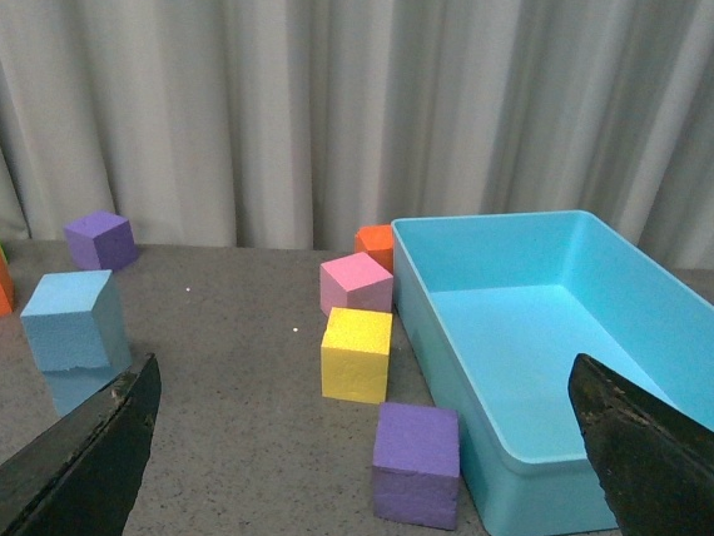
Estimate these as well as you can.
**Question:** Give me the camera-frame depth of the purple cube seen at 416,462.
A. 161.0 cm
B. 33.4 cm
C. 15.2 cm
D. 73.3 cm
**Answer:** B

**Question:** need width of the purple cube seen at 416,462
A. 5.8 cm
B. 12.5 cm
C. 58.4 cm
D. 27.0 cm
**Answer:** A

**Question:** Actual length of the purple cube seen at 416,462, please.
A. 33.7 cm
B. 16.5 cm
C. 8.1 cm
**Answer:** C

